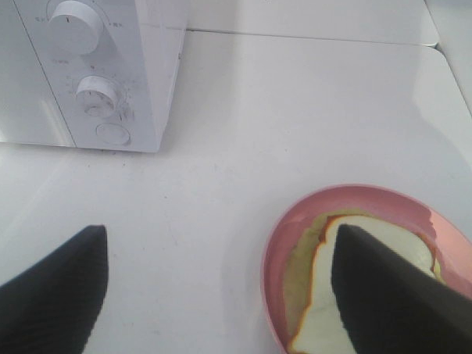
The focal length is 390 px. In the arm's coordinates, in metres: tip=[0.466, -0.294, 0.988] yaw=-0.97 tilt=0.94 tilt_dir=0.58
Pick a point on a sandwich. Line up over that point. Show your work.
Sandwich: pixel (315, 317)
Going straight down, the gripper lands at: (208, 350)
Gap right in the image ~ 0.082 m
Gap up in the image ~ 0.018 m
Image right, in the arm's axes = (cos(yaw), sin(yaw)) = (cos(-0.97), sin(-0.97)) = (0.565, -0.825)
Image up, in the arm's axes = (-sin(yaw), cos(yaw)) = (0.825, 0.565)
Move = gap right * image right + gap up * image up = 0.082 * (0.565, -0.825) + 0.018 * (0.825, 0.565) = (0.061, -0.057) m
New position = tip + move = (0.466, -0.294) + (0.061, -0.057) = (0.527, -0.351) m
Length of the move = sqrt(0.061**2 + (-0.057)**2) = 0.083 m
Lined up to begin with (within 0.02 m)? 0.083 >= 0.02, so no
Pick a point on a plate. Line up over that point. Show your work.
Plate: pixel (286, 237)
Going straight down, the gripper lands at: (208, 350)
Gap right in the image ~ 0.076 m
Gap up in the image ~ 0.096 m
Image right, in the arm's axes = (cos(yaw), sin(yaw)) = (cos(-0.97), sin(-0.97)) = (0.565, -0.825)
Image up, in the arm's axes = (-sin(yaw), cos(yaw)) = (0.825, 0.565)
Move = gap right * image right + gap up * image up = 0.076 * (0.565, -0.825) + 0.096 * (0.825, 0.565) = (0.122, -0.008) m
New position = tip + move = (0.466, -0.294) + (0.122, -0.008) = (0.588, -0.302) m
Length of the move = sqrt(0.122**2 + (-0.008)**2) = 0.122 m
Lined up to begin with (within 0.02 m)? 0.122 >= 0.02, so no
